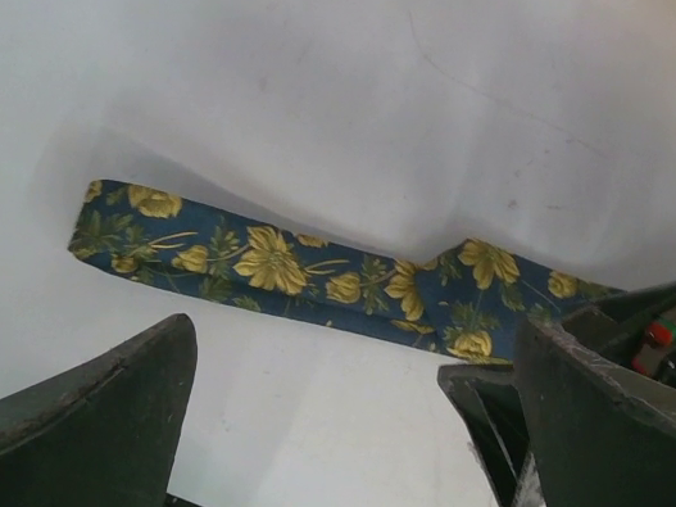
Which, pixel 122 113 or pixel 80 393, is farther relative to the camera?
pixel 122 113

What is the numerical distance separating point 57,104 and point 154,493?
0.846 feet

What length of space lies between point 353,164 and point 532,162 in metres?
0.12

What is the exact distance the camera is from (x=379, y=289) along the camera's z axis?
325 mm

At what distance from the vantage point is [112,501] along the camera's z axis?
0.330 ft

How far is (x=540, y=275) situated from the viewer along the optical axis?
1.140ft

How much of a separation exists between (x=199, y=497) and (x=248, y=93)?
0.24 m

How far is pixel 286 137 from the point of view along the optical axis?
33.3 cm

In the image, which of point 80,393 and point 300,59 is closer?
point 80,393

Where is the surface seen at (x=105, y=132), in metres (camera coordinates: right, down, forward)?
(-0.129, -0.067, 0.313)

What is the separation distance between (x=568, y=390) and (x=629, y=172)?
324 mm

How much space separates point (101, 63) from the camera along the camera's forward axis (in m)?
0.32

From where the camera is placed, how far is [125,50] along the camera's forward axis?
31.7cm

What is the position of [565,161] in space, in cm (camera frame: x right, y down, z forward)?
(15.4, -6.2, 36.8)

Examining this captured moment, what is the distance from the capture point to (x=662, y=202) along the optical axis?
38.1 centimetres

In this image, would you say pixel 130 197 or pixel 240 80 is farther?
pixel 240 80

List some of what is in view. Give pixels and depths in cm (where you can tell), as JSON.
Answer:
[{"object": "tie", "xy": [284, 270]}, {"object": "table", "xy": [349, 401], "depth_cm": 33.2}]

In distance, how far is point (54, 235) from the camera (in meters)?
0.31
